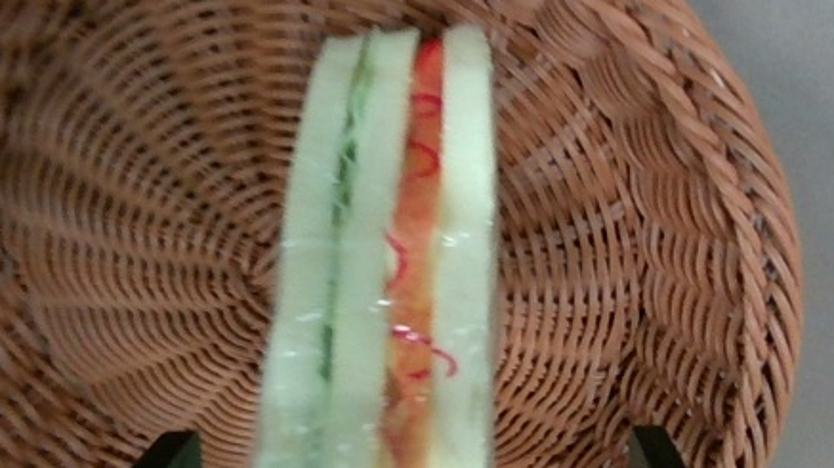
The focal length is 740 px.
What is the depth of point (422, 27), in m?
0.214
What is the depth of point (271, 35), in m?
0.215
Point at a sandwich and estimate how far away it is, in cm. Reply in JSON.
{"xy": [382, 319], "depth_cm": 16.6}
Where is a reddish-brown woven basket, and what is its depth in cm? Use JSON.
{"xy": [98, 71], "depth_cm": 22.5}
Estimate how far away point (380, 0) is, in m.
0.211
